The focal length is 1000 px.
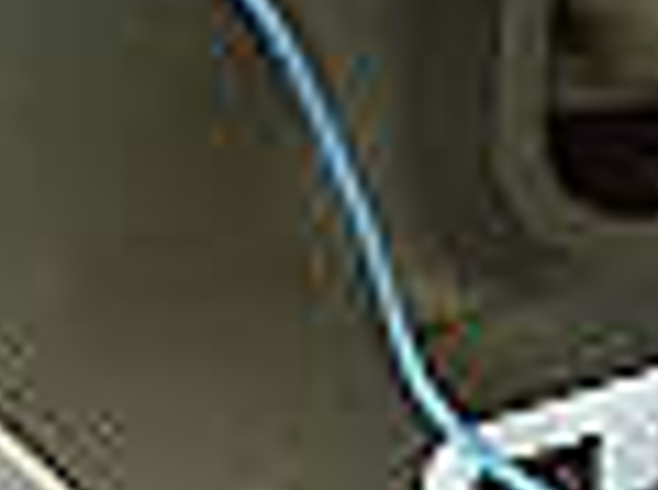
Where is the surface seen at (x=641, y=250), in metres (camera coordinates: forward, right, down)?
(0.225, 0.072, 0.001)

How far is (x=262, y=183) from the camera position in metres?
0.210

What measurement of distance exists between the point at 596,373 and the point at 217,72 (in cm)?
13.2

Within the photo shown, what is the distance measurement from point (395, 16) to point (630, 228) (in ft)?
0.235

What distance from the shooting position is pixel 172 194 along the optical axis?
0.666 ft

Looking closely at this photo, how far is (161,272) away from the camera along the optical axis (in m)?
0.207

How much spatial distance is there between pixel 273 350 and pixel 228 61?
6.5 centimetres

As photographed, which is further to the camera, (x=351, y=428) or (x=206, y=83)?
(x=351, y=428)

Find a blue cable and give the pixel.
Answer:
(329, 139)

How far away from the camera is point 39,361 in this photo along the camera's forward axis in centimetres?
20.3

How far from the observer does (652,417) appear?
0.904 ft

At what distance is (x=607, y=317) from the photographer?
25.7cm

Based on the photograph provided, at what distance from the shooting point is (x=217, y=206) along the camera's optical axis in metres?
0.208

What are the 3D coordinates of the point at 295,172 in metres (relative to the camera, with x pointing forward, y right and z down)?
(0.212, -0.007, -0.016)

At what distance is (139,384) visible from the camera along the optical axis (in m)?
0.213

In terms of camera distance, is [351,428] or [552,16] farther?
[351,428]

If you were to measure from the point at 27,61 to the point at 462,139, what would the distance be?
8.9 centimetres
